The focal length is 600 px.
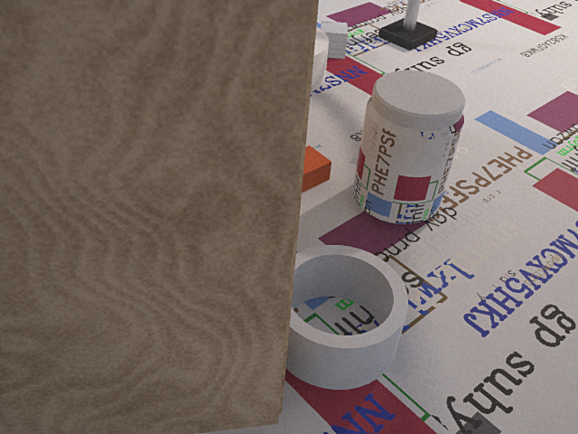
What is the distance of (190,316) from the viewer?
31.2 cm

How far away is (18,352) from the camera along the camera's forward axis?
30.9 centimetres

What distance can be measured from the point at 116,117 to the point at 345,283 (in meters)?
0.284

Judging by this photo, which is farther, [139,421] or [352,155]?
[352,155]

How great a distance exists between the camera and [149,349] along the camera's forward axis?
0.325 m

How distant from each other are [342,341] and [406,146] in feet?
0.602

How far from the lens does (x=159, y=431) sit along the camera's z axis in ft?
1.253

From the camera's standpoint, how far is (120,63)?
0.704 ft

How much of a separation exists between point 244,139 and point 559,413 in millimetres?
317

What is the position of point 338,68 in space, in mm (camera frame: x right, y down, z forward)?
(64, -194, 782)

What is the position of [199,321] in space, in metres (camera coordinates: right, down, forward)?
(-0.047, 0.055, 0.316)

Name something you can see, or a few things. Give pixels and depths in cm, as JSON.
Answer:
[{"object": "cube", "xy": [336, 38], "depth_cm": 78.5}, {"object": "jar", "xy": [407, 146], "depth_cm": 49.4}]

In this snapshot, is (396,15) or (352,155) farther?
(396,15)

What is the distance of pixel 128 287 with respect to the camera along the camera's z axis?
291mm

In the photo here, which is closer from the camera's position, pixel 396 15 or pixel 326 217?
pixel 326 217

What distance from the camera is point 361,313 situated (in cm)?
47.5

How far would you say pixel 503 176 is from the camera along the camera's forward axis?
24.51 inches

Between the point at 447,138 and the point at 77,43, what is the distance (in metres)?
0.353
